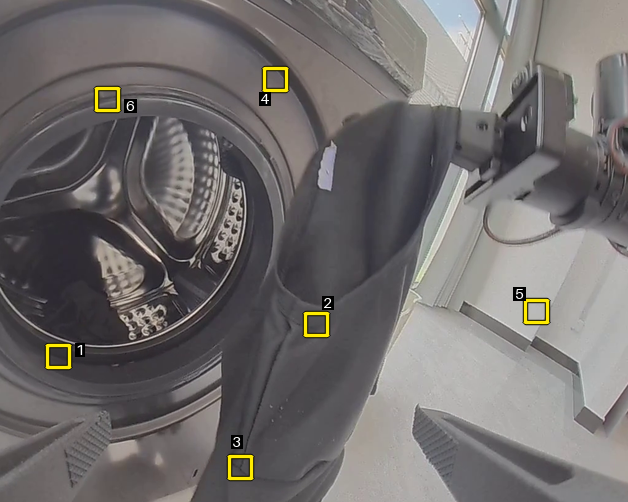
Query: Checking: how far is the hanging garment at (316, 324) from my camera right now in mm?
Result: 167
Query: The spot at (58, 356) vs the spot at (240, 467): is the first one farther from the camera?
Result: yes
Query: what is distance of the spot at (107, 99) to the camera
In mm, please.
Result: 181
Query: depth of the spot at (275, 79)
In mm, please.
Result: 269
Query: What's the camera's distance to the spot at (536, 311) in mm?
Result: 2073
